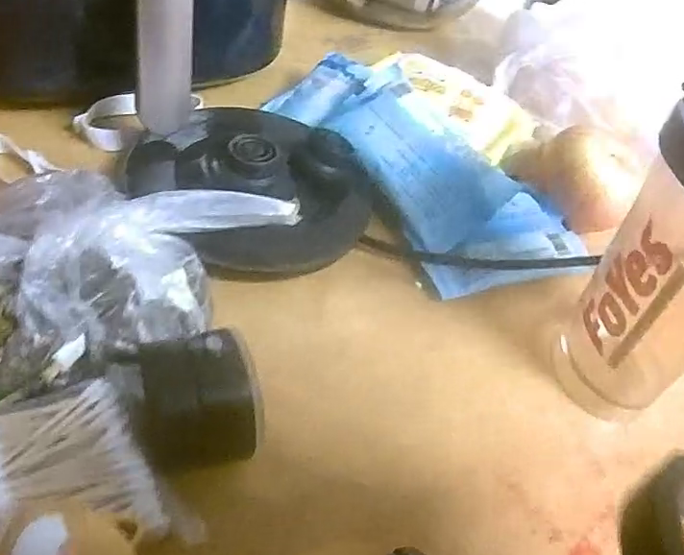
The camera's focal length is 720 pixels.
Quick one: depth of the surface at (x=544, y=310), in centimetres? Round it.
44 cm

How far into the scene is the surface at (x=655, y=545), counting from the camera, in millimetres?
181 mm

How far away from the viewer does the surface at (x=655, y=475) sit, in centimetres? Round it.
20 cm

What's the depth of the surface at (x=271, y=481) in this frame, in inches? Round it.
12 in

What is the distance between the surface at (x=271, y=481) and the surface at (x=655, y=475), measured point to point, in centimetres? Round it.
17 cm

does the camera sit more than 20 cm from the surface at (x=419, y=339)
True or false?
true

